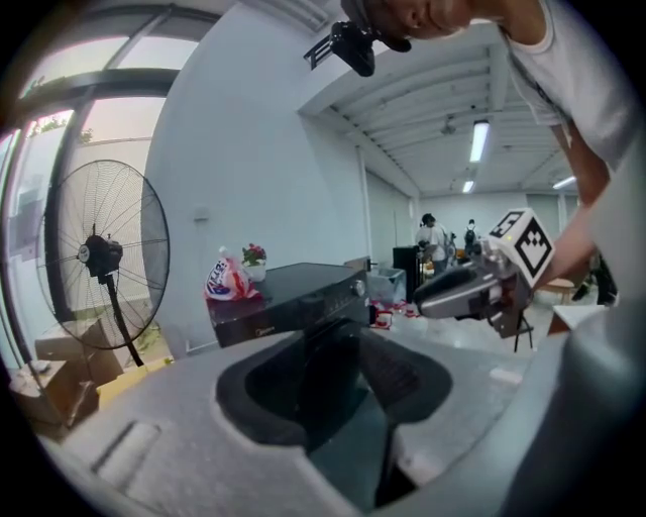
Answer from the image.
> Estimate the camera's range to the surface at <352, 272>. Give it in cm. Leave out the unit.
62
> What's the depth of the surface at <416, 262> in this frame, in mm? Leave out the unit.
2260
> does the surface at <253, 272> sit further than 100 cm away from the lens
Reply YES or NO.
NO.
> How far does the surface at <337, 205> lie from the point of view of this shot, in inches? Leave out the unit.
63
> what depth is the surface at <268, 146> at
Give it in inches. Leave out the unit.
39
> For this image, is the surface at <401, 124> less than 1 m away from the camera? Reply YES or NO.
NO.
